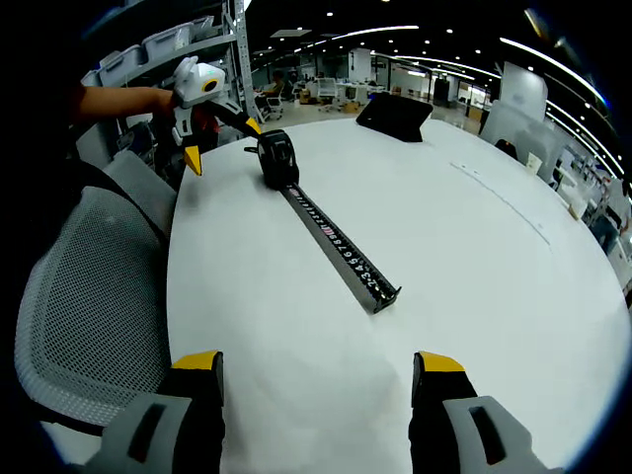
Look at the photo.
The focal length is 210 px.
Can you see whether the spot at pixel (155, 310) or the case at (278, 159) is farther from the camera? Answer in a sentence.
In this photo, of the spot at pixel (155, 310) and the case at (278, 159), the more distant one is the case at (278, 159).

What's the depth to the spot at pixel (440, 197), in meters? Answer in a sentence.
Measured from the camera, the spot at pixel (440, 197) is 0.289 m away.

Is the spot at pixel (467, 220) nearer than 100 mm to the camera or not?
No

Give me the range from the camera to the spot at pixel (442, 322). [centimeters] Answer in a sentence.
The distance from the camera to the spot at pixel (442, 322) is 16.1 cm.

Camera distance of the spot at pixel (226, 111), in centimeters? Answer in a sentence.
The distance between the lens and the spot at pixel (226, 111) is 27.2 cm.

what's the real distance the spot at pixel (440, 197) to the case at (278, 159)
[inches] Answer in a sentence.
The Euclidean distance from the spot at pixel (440, 197) to the case at (278, 159) measures 10.2 in.

